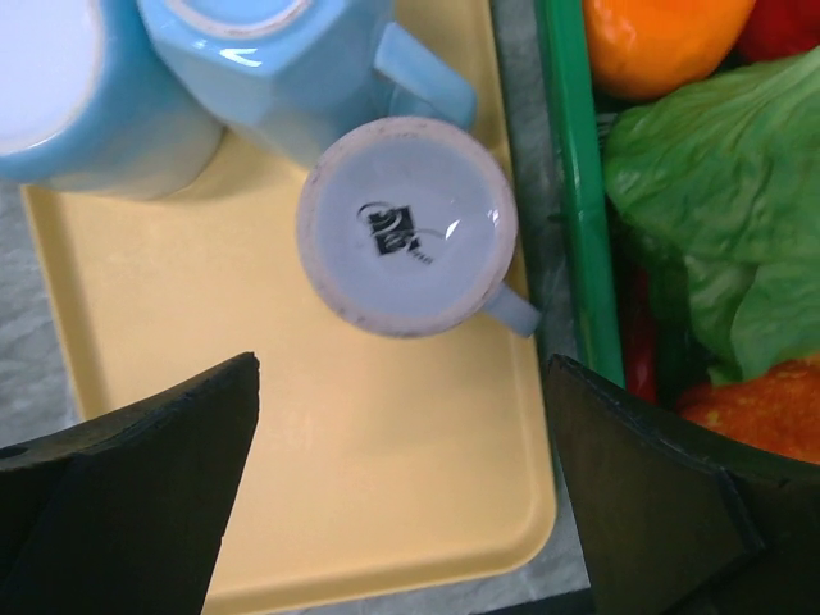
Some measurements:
(1) the yellow tray or the mug seen at <408, 217> nearer to camera
(A) the mug
(B) the yellow tray
Solution: (A)
(2) Can you estimate how wide the mug seen at <408, 217> actually is?
(A) 107 millimeters
(B) 66 millimeters
(C) 174 millimeters
(D) 284 millimeters
Solution: (B)
